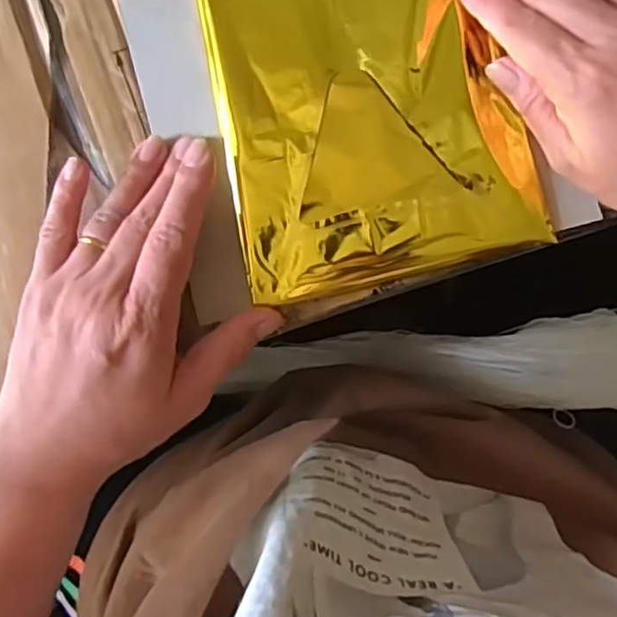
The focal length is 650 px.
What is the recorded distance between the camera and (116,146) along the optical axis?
30.9 centimetres

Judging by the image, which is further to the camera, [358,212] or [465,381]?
[465,381]

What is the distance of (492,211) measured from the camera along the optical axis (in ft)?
0.97

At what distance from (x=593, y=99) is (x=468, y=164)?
5.8 cm

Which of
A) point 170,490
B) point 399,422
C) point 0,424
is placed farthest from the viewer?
point 170,490

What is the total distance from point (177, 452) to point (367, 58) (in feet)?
1.00

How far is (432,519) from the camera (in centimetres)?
34.8

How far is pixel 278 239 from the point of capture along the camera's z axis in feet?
0.98

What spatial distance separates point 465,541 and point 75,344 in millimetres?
209

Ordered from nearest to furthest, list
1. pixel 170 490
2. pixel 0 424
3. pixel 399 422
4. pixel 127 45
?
pixel 0 424
pixel 127 45
pixel 399 422
pixel 170 490

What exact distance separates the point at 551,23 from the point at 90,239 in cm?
21.9

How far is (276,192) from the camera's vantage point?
0.30 m

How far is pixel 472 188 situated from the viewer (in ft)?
0.96

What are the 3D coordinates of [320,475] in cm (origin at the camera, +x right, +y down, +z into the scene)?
(0.6, 8.3, 33.9)

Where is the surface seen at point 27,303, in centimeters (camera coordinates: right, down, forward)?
(-12.5, -0.3, 28.6)

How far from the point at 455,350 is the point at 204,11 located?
31.0 cm

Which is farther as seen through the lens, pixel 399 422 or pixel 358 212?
pixel 399 422

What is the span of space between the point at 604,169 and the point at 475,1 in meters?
0.10

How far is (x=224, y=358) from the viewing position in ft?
0.96

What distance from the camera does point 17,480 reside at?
0.26 meters

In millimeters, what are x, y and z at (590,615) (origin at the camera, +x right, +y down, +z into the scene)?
(99, 107, 245)

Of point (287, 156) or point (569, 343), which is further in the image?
point (569, 343)

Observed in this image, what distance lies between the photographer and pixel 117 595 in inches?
17.51
